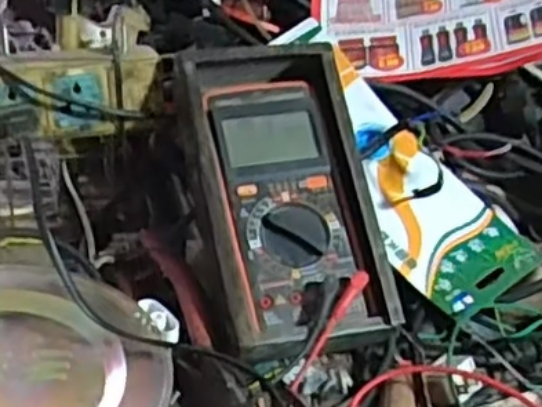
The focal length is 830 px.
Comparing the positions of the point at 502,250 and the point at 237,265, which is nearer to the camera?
the point at 237,265

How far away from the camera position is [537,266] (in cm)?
58.4

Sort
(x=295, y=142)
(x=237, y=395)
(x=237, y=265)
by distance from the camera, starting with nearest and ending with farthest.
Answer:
(x=237, y=395), (x=237, y=265), (x=295, y=142)

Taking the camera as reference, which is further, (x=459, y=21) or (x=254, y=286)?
(x=459, y=21)

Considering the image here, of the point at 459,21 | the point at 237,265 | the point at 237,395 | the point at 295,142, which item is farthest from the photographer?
the point at 459,21

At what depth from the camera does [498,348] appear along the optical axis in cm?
54.4

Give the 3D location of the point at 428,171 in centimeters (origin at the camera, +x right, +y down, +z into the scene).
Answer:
(11.2, -2.2, 59.9)

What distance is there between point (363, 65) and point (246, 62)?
127 mm

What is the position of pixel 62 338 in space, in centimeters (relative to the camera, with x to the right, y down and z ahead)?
(-12.6, 8.2, 49.0)

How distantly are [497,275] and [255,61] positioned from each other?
0.224 meters

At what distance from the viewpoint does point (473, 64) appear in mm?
661

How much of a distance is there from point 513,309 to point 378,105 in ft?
0.595

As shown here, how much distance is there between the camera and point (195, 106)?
1.775 ft

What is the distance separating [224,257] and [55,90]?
16.3cm

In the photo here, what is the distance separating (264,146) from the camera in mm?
550

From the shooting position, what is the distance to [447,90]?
2.430 feet

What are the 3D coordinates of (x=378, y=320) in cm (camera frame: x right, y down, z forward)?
(6.6, 7.2, 50.4)

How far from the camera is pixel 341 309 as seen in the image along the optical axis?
497 mm

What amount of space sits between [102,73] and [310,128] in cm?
14.4

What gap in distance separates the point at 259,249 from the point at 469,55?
0.260 m

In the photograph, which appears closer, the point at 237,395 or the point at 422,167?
the point at 237,395

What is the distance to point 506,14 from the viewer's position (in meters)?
0.681

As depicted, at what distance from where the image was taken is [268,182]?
0.540 m
